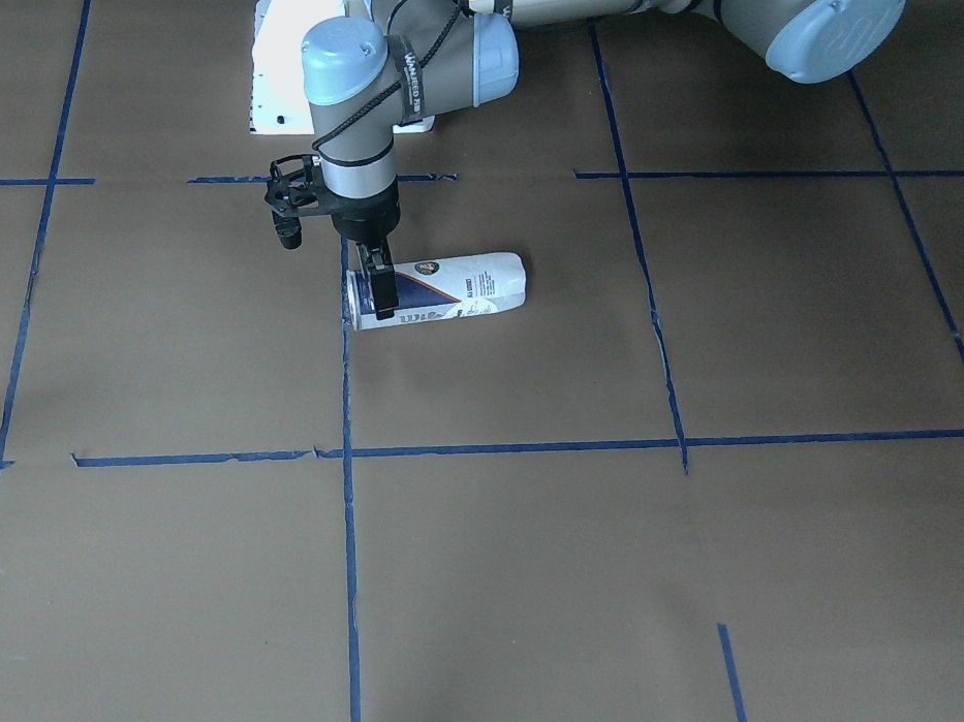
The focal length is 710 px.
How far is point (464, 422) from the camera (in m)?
0.856
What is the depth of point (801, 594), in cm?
78.7
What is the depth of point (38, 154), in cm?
98.2
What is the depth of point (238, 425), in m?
0.842
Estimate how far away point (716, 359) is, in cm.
90.6
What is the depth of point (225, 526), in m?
0.793
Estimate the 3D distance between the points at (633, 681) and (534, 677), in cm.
10.5
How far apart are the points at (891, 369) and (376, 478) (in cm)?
67.5
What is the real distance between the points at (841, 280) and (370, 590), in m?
0.752
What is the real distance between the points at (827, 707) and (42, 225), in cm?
108.3
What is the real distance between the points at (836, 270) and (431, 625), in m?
0.725
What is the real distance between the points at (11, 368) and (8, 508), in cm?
17.3
